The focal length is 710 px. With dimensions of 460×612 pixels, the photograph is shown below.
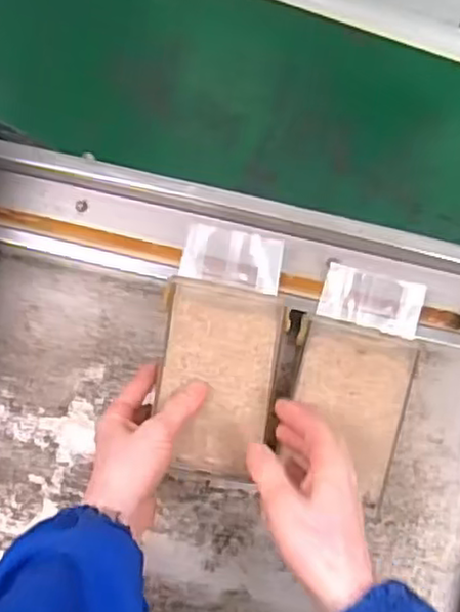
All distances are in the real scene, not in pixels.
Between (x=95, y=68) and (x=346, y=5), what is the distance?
61.3 cm

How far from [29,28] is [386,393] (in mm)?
1599

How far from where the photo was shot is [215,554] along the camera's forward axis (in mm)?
626

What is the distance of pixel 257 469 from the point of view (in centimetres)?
49.3

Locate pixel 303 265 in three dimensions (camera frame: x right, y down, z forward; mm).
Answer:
(67, -36, 657)

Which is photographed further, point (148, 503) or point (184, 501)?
point (184, 501)

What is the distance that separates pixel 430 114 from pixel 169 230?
4.435ft

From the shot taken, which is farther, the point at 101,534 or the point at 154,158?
the point at 154,158

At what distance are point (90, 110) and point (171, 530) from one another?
4.515ft

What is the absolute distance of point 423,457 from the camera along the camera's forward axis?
0.652m

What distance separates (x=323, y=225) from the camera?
0.674m

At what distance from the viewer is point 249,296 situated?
0.629 metres

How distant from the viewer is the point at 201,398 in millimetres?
573

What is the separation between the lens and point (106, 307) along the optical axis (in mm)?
686

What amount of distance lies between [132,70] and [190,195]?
1183 millimetres

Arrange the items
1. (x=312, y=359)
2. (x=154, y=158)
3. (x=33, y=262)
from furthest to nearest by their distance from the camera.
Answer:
1. (x=154, y=158)
2. (x=33, y=262)
3. (x=312, y=359)

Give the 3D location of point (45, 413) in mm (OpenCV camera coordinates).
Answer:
(-172, 101, 655)

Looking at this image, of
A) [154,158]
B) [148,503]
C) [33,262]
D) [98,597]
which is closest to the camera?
[98,597]

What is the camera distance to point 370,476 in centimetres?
59.6

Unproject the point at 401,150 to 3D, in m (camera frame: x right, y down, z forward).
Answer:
(0.432, -0.388, 1.848)

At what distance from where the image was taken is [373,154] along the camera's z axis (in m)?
1.834

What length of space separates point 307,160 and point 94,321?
3.952ft

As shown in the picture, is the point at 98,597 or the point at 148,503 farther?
the point at 148,503
